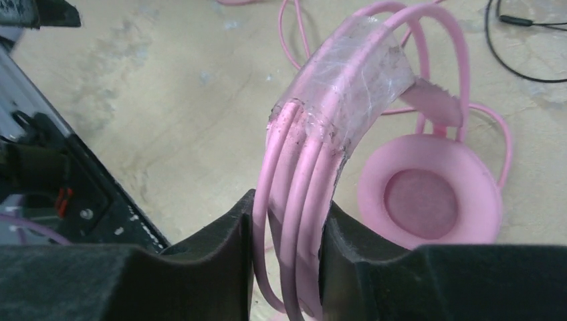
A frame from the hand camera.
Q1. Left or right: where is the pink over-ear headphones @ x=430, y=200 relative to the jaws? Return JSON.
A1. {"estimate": "right"}

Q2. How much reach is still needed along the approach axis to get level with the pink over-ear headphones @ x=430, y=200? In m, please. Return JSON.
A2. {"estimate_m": 0.040}

